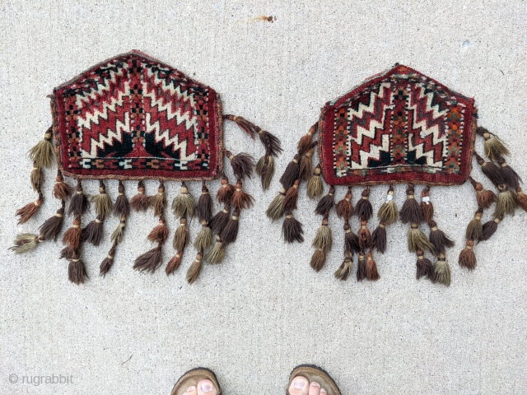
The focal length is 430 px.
Query: Give an estimate of the overall length of the brown wool tassel at (411, 208). [inches] Round it. Tell me briefly.
Result: About 4 in.
Query: Check whether the brown wool tassel at (411, 208) measures more than 0.97 in from side to side. (yes/no)
Result: yes
Query: Camera distance of the brown wool tassel at (411, 208), in inches? Round it. Tell me briefly.
Result: Roughly 39 in.
